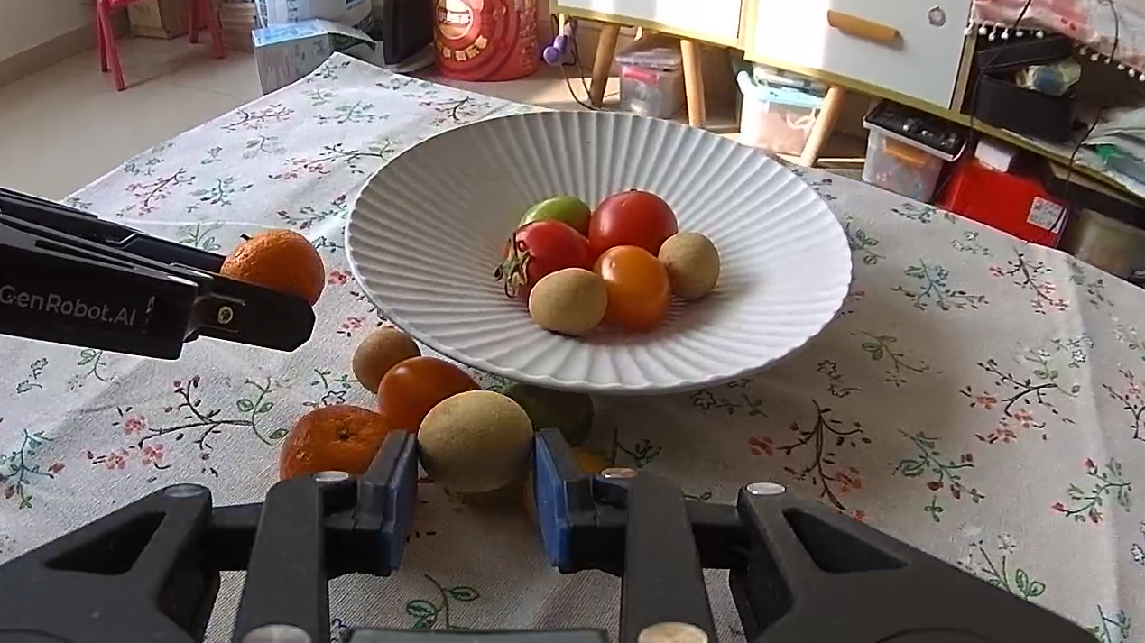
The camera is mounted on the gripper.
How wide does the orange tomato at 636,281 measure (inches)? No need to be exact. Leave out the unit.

1

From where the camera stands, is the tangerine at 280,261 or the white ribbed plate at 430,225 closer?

tangerine

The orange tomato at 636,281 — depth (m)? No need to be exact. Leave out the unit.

0.25

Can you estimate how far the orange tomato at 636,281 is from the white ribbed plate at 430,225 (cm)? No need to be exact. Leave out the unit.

10

